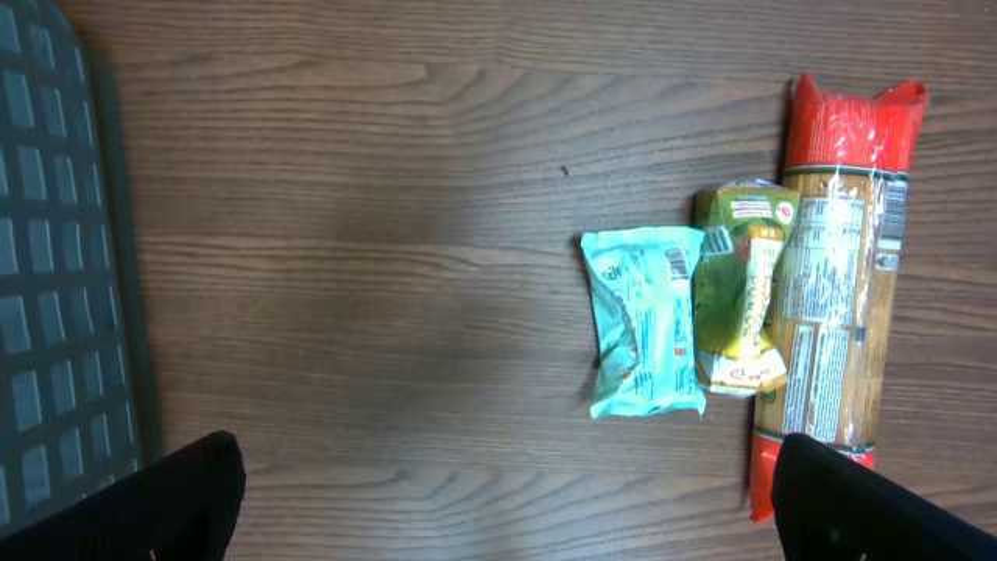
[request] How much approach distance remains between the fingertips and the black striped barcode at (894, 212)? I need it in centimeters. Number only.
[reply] 24.2
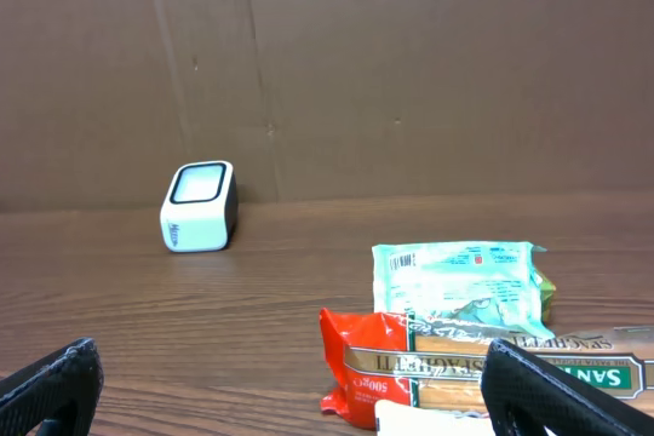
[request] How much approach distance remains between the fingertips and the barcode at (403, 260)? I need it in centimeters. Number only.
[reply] 21.1
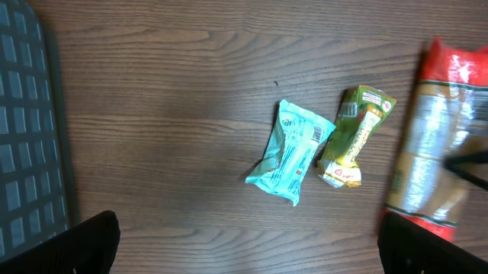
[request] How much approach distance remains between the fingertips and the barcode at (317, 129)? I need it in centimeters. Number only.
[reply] 23.0
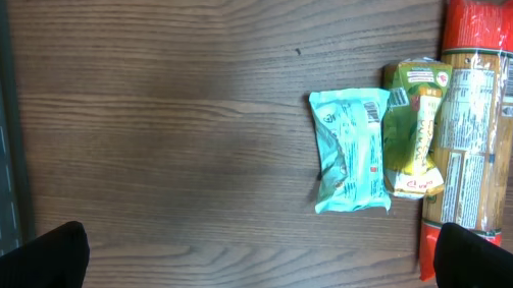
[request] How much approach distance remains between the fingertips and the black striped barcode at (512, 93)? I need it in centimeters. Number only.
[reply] 23.7
